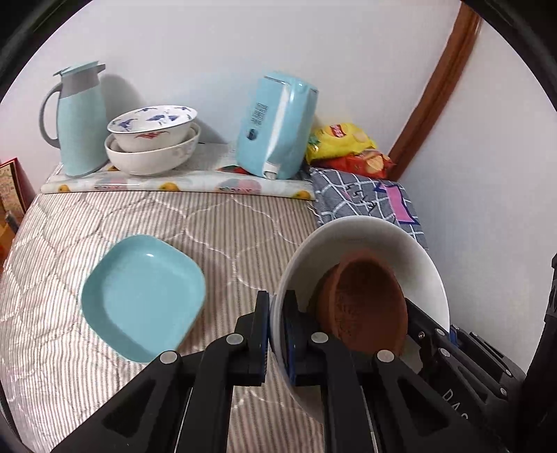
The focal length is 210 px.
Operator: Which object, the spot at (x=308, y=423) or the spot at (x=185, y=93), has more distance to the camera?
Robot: That would be the spot at (x=185, y=93).
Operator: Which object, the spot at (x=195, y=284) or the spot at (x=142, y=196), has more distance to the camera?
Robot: That would be the spot at (x=142, y=196).
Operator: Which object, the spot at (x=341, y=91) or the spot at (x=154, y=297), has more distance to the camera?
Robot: That would be the spot at (x=341, y=91).
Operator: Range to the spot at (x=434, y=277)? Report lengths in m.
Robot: The camera is 0.117 meters from the spot at (x=434, y=277).
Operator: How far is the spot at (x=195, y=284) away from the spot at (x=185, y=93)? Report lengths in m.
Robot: I'd say 0.415 meters.
